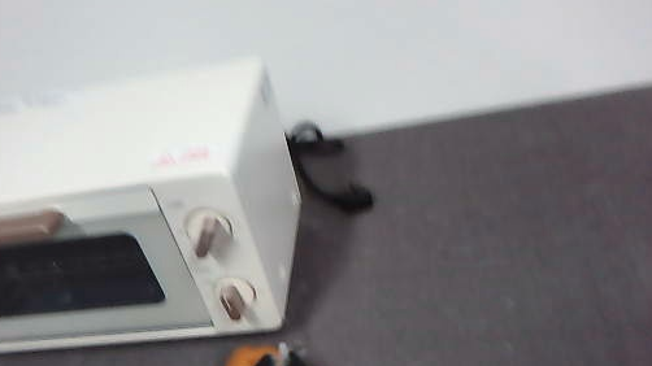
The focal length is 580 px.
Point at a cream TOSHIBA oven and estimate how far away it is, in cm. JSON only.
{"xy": [113, 212], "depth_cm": 45.2}
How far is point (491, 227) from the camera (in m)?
0.61
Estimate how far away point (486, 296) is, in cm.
54.4
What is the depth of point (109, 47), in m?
0.77
